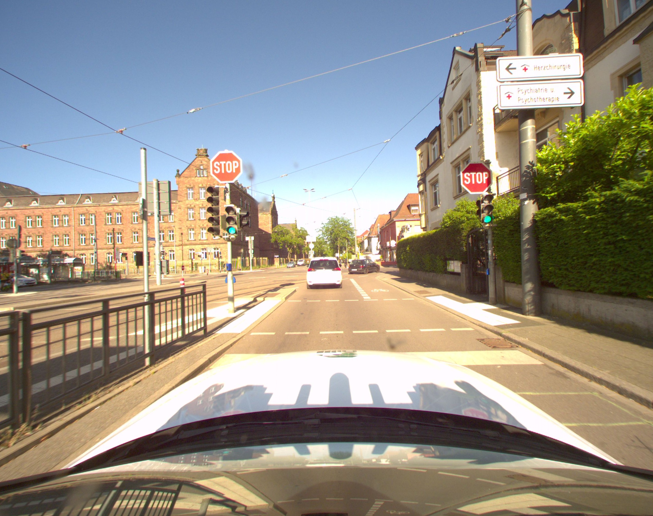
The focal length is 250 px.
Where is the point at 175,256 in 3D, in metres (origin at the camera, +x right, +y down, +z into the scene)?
(-28.99, -0.21, 48.79)

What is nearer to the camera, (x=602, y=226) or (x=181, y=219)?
(x=602, y=226)

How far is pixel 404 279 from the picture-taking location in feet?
48.7

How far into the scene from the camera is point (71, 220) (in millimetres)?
49503

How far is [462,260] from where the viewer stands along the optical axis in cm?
909

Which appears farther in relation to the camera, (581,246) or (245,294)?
(245,294)

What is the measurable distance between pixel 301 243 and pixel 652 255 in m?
75.5

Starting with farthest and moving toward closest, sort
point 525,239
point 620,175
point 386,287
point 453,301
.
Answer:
point 386,287 → point 453,301 → point 525,239 → point 620,175

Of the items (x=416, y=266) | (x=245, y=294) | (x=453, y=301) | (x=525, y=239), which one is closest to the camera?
(x=525, y=239)

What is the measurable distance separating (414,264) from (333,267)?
5182mm

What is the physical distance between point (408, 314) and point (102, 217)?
63.1 meters

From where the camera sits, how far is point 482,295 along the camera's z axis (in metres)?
8.28

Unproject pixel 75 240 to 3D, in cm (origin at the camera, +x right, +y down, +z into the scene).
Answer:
(-4839, -338, 4943)

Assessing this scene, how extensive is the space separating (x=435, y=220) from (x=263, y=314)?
54.9 ft

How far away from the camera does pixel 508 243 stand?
628 cm

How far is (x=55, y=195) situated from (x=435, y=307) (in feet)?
238

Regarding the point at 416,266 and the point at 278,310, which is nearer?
the point at 278,310

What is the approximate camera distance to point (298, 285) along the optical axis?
1454 centimetres

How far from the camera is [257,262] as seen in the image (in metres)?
58.9

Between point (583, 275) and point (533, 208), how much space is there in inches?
68.4

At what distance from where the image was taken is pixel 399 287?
12.0 meters

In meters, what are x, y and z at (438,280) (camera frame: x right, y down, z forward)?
(5.12, 1.00, 11.18)

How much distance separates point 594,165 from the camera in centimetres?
476
